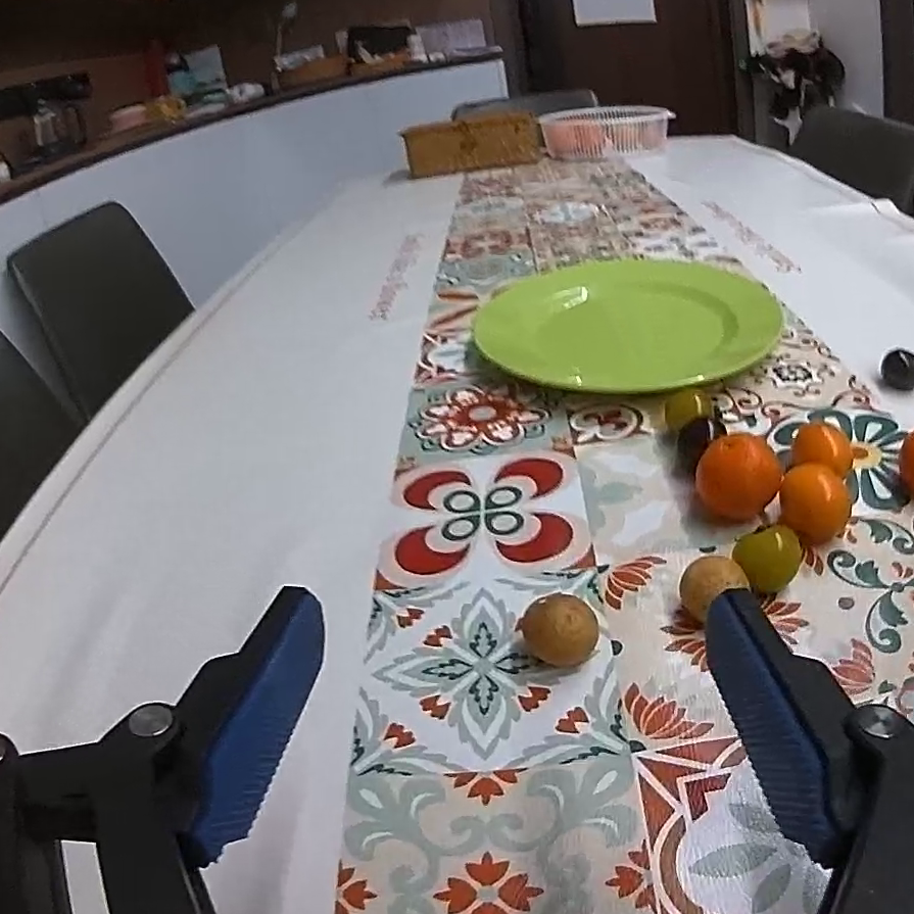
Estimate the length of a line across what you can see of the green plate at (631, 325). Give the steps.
Actual size ≈ 21.4 cm
Opposite edges: (473, 326), (781, 326)
Size in pixels = 781 - 473 = 308 px
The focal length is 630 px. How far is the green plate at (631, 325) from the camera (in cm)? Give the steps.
Depth = focal length × actual size / size in pixels = 630 × 21.4 / 308 = 43.8 cm
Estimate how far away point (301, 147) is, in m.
1.926
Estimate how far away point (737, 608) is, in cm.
10.4
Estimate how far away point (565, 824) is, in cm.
17.1
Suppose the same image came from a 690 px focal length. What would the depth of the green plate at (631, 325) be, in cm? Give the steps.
Depth = focal length × actual size / size in pixels = 690 × 21.4 / 308 = 47.9 cm
